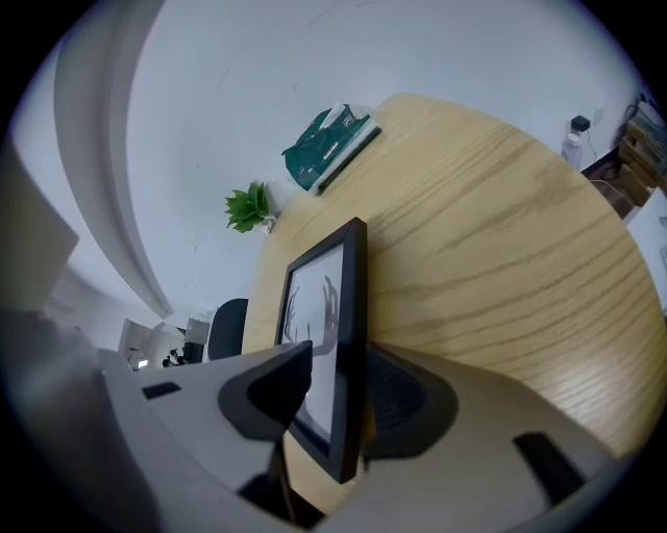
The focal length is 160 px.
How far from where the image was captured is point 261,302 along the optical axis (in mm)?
352

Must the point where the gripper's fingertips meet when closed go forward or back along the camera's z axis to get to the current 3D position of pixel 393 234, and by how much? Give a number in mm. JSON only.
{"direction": "forward", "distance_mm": 25}

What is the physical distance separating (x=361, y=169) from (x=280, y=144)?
257mm

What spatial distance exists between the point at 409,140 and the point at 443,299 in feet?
0.62

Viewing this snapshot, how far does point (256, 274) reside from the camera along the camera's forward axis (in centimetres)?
47.4

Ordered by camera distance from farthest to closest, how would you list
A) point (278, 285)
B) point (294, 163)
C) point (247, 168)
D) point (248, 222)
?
point (248, 222)
point (247, 168)
point (278, 285)
point (294, 163)

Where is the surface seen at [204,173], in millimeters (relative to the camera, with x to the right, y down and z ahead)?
(-383, -279, 342)

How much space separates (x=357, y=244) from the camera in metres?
0.14

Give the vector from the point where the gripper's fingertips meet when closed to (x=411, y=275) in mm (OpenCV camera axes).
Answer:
(64, -47, 2)

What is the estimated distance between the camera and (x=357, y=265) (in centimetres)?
13.1

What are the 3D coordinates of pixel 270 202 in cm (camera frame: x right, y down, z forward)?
(-20.5, -20.9, 46.1)

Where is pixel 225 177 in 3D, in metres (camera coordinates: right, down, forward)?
(-0.320, -0.265, 0.369)

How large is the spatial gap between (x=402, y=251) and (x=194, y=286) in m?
1.51

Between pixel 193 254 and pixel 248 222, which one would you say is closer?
pixel 248 222

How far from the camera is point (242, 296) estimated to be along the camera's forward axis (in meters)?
1.16

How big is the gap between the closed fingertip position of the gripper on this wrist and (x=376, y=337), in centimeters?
4.0

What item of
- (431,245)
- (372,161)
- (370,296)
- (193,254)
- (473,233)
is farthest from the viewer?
(193,254)

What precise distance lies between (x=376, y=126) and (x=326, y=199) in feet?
0.47

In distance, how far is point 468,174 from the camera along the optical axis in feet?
0.30

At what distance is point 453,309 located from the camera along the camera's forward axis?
0.262 feet

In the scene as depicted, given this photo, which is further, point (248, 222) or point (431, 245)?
point (248, 222)

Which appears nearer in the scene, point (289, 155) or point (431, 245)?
point (431, 245)

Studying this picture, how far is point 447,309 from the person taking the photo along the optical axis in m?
0.08

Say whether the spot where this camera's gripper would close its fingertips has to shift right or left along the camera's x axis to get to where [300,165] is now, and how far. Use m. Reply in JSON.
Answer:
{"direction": "left", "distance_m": 0.051}

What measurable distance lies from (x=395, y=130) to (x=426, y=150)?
9.2 centimetres

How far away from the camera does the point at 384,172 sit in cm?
16.6

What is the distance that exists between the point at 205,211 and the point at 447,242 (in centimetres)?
68.8
